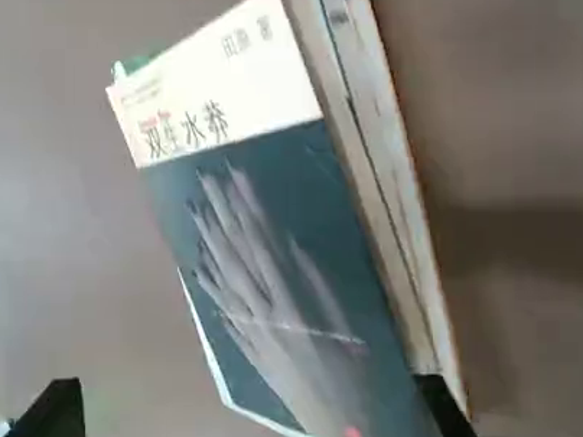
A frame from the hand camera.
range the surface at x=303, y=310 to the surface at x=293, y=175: 3 inches
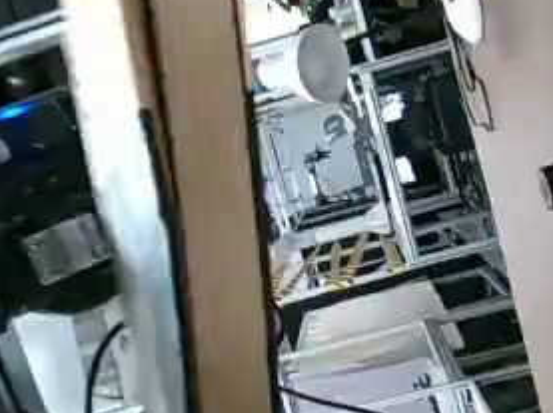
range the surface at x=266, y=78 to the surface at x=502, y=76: 14 inches
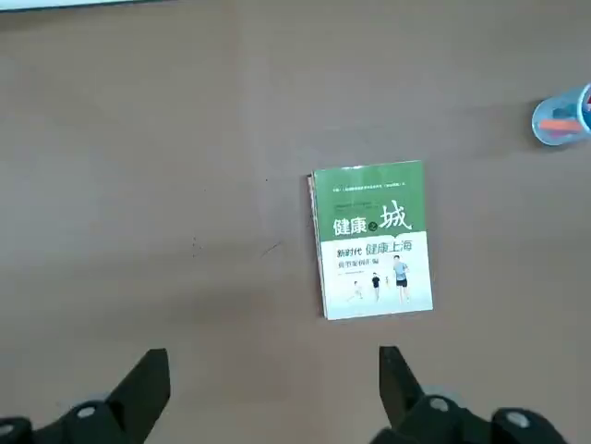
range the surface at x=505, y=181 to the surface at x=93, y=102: 28 inches
